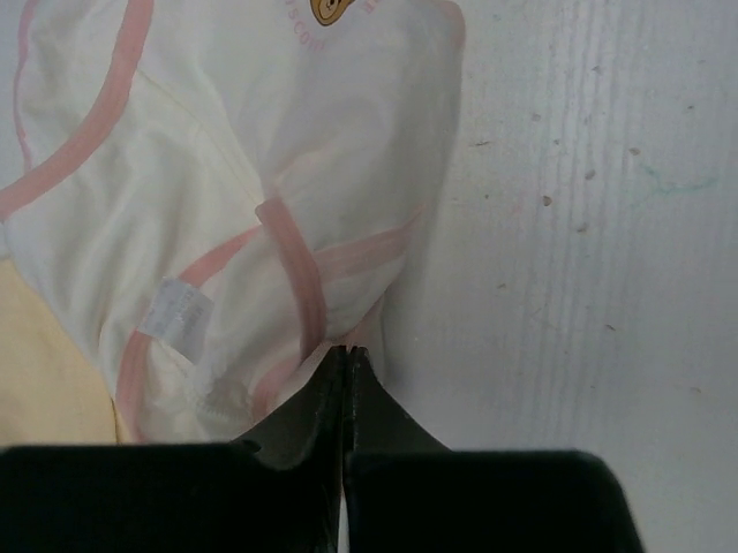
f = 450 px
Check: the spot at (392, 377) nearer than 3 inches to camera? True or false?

false

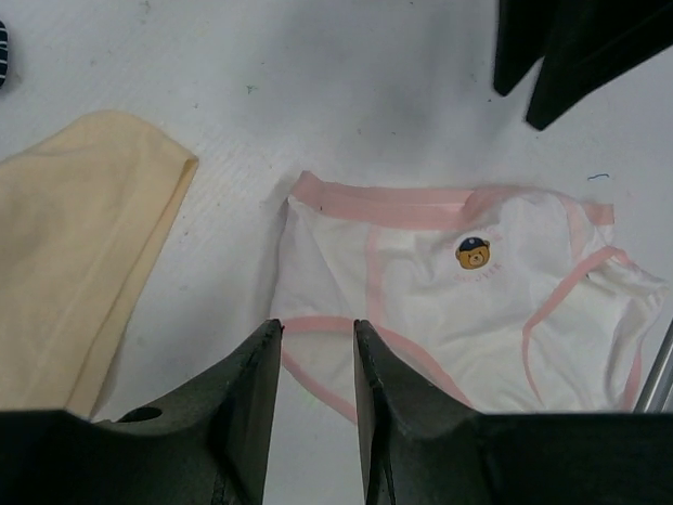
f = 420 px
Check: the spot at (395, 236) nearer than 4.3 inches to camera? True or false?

false

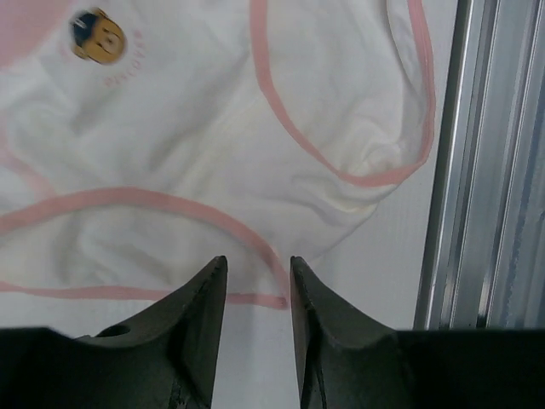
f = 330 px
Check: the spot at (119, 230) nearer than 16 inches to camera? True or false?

true

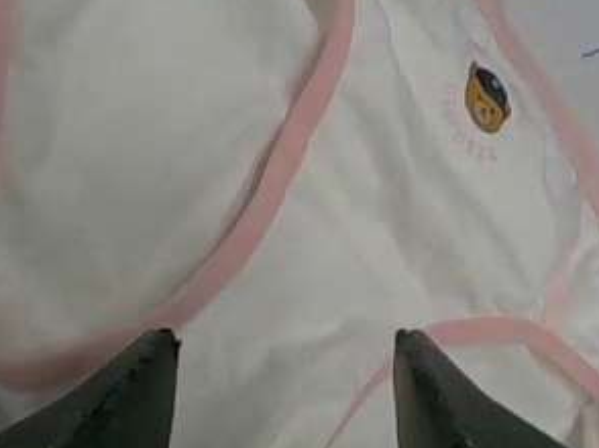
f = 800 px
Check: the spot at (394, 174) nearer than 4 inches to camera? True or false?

false

